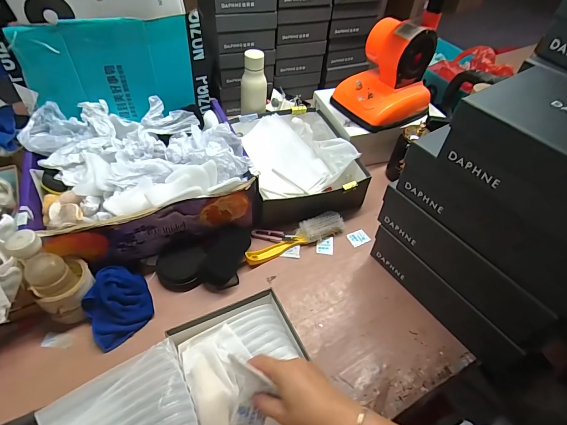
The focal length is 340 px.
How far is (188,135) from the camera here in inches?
27.09

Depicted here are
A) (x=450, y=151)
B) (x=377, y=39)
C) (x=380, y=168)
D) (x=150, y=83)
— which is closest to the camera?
(x=450, y=151)

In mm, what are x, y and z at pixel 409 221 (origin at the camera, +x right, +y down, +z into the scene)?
(220, 16, 599)

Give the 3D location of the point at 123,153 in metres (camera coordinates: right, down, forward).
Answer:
(-0.302, -0.112, 0.650)

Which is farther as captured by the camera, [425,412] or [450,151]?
[425,412]

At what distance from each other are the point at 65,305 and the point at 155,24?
1.735 ft

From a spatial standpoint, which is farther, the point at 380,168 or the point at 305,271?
the point at 380,168

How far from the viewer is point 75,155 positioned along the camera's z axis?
664 mm

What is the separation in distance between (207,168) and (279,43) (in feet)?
1.721

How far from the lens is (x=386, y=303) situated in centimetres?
66.3

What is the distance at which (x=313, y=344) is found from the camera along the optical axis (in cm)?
59.5

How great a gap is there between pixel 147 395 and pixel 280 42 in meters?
0.893

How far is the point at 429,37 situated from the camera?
2.559 feet

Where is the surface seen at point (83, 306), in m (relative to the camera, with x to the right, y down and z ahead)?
(-0.335, 0.158, 0.576)

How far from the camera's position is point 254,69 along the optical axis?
83.7 cm

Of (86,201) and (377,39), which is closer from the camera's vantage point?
(86,201)

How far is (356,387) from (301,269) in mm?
236

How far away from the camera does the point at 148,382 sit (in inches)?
18.14

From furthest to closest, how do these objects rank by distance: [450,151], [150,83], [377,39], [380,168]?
1. [380,168]
2. [377,39]
3. [150,83]
4. [450,151]

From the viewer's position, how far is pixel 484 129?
0.411 meters

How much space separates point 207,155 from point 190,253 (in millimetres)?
190

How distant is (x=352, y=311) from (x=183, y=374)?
1.057 feet

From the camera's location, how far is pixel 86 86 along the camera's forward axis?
690 millimetres
